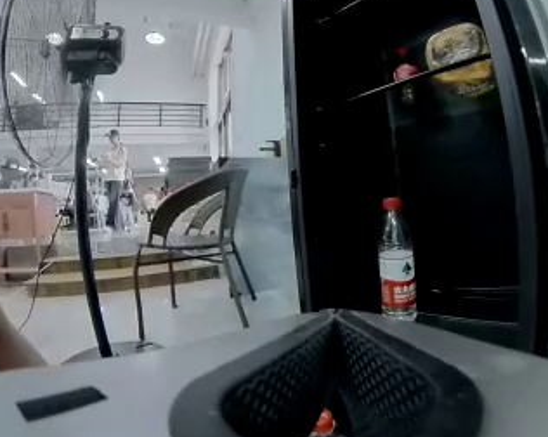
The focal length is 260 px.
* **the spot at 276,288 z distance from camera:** 1751 mm.
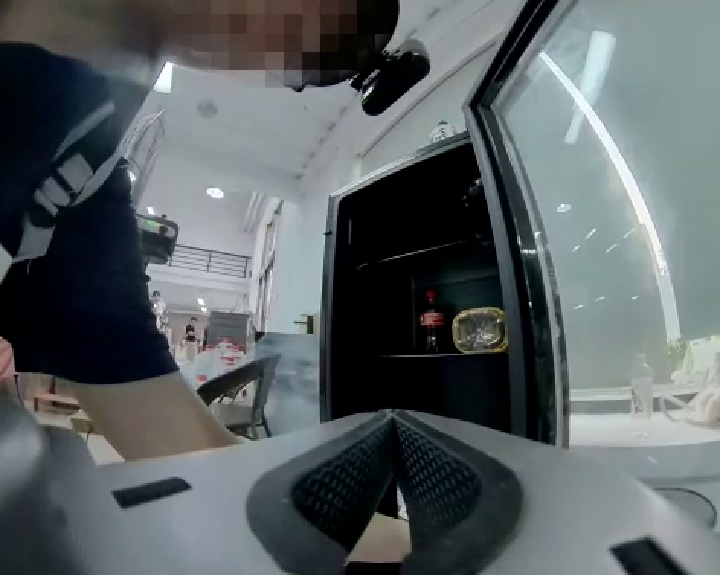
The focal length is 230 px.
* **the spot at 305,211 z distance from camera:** 3053 mm.
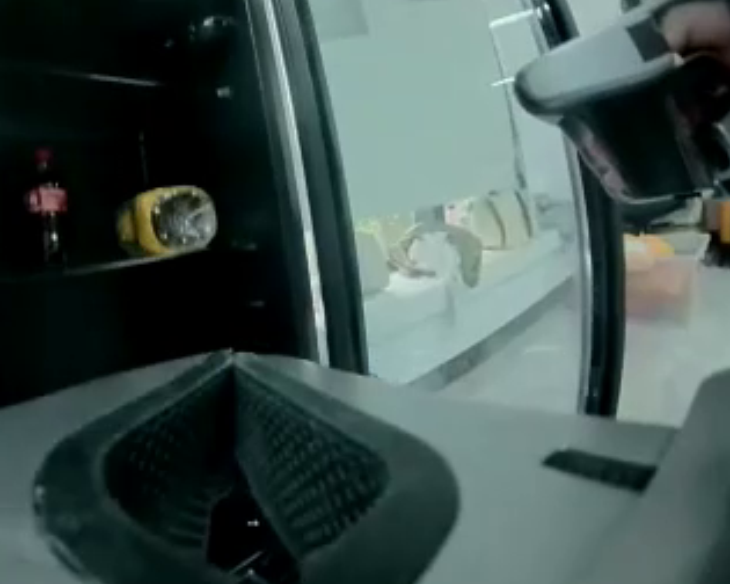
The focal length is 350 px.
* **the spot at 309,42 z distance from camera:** 325 mm.
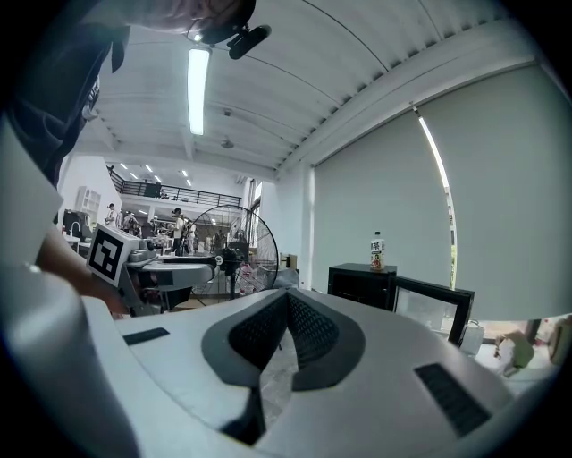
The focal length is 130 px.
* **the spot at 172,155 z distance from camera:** 2349 mm.
